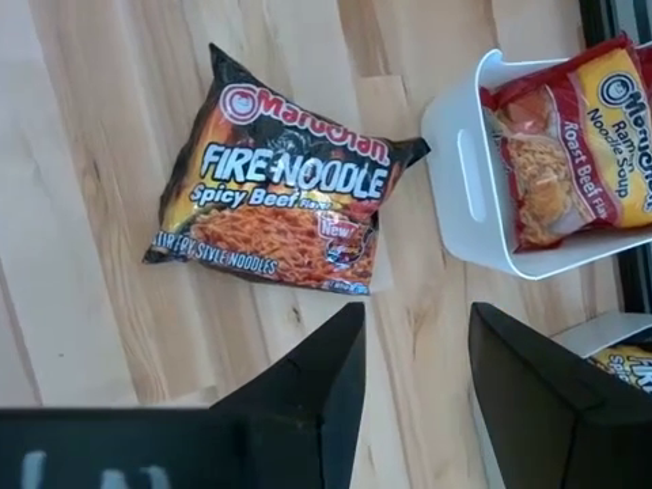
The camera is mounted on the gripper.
Query: Measure the gap from the fingertips to the dark red-black Maruchan packet at (283,182). In inches, please.
Result: 6.1
